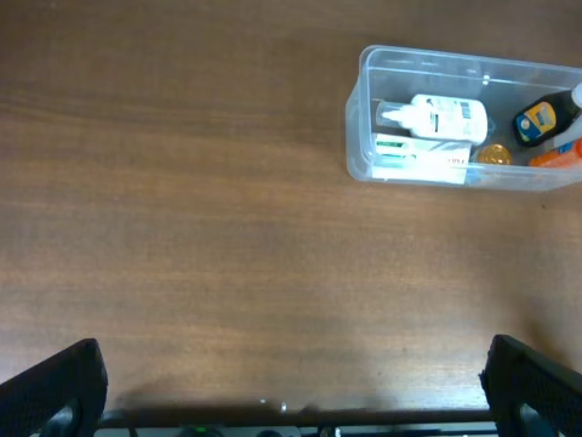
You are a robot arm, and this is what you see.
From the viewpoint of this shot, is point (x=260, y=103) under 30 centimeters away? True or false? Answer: False
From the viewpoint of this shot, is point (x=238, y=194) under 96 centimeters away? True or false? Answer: True
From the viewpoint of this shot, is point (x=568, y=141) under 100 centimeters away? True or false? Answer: True
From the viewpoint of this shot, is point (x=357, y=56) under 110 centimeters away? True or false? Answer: True
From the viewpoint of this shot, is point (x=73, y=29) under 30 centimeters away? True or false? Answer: False
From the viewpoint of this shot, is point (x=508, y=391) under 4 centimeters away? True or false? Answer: False
